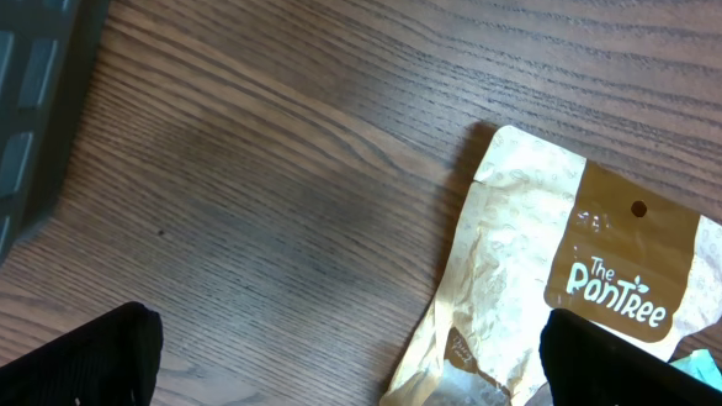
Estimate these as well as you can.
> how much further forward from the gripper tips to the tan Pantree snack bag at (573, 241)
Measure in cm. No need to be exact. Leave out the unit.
7
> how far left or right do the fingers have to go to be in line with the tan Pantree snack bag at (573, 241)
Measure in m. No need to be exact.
0.10 to the right
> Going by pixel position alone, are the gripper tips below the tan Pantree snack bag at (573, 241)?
yes
